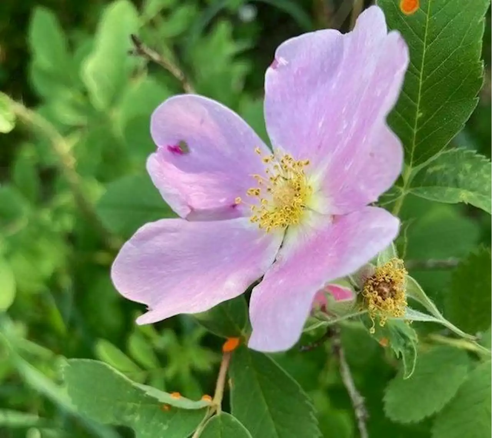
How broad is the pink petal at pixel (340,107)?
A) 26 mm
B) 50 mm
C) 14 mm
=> A
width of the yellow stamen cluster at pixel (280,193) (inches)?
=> 0.5 in
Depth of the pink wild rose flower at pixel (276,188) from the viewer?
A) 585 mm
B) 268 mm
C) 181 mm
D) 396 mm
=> C
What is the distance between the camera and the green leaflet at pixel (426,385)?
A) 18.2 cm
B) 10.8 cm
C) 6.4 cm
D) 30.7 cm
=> A
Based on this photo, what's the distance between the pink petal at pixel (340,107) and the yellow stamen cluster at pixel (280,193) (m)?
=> 0.022 m
